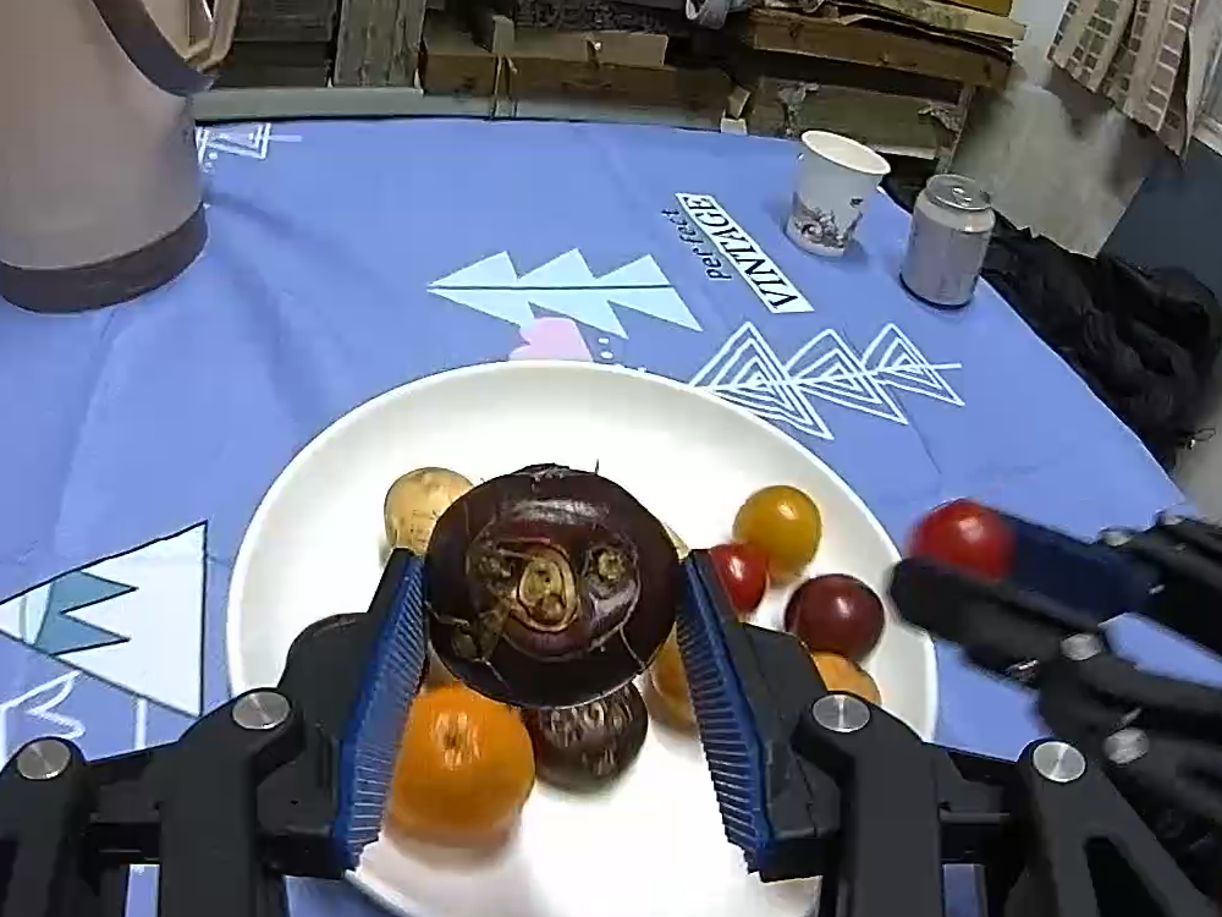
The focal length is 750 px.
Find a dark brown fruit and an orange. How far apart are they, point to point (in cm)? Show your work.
Dark brown fruit: pixel (552, 581), depth ≈ 10.8 cm
Orange: pixel (464, 768), depth ≈ 18.6 cm
Offset in the image plane ≈ 8.1 cm
Depth offset = 18.6 - 10.8 = 7.8 cm
Straight-line distance = √(offset in the image plane² + depth offset²) = √(8.1² + 7.8²) = 11.2 cm
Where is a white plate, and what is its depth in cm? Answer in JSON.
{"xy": [682, 901], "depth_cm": 19.0}
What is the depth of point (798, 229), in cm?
57.1
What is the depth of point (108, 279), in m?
0.388
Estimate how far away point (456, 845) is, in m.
0.198
